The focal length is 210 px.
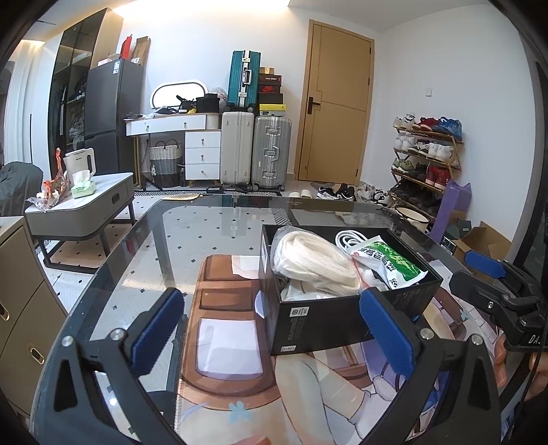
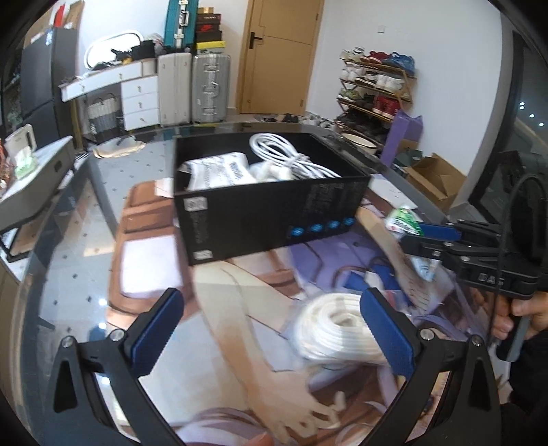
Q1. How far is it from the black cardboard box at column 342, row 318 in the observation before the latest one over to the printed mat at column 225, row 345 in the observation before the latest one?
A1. 10.8 centimeters

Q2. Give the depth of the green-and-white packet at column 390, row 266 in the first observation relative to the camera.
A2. 17.9 centimeters

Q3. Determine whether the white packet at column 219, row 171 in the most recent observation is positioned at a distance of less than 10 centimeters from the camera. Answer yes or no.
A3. no

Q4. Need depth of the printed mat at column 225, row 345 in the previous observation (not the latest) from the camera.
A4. 16.9 centimeters

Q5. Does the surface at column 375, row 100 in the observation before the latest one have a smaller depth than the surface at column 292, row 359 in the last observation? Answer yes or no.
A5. no

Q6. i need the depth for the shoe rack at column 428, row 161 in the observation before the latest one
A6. 129.7 centimeters

